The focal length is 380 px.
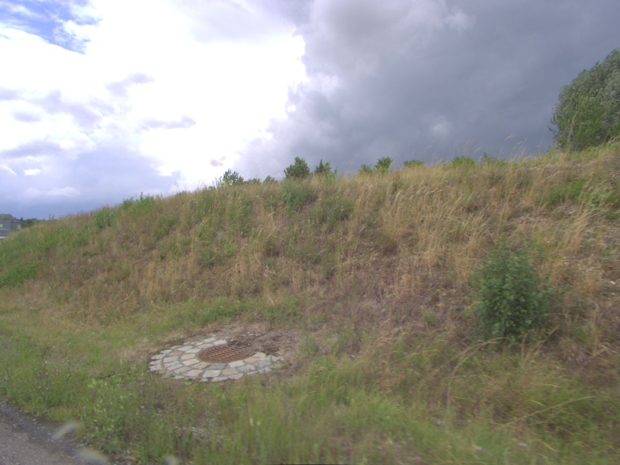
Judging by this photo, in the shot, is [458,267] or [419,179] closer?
[458,267]

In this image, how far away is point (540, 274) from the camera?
4.95 m

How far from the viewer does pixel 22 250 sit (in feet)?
57.7

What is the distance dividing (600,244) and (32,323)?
1061cm

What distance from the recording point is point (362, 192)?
30.3 feet

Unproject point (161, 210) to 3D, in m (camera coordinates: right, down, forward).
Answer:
(-5.44, -0.76, 13.92)

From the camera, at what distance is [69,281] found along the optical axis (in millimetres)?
11478

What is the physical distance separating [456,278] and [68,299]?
9877 mm

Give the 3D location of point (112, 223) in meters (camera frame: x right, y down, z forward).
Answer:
(-7.94, -0.33, 15.25)

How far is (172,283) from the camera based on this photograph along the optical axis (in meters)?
8.65

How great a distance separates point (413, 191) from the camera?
28.1ft

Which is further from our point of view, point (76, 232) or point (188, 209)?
point (76, 232)

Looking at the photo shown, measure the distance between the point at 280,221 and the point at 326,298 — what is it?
335 cm

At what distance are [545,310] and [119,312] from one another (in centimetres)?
774

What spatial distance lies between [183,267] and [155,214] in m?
4.94

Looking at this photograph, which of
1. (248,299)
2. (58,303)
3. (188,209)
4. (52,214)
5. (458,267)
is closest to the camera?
(458,267)

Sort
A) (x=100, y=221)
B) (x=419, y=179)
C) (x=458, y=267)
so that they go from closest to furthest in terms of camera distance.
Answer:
(x=458, y=267), (x=419, y=179), (x=100, y=221)

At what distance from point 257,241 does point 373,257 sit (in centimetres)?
275

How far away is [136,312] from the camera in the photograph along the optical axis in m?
8.13

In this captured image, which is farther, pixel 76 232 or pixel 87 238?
pixel 76 232

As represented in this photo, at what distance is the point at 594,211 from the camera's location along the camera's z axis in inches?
242

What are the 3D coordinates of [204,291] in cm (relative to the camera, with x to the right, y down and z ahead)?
(-221, 118, 792)

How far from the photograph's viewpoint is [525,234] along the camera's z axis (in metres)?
6.32
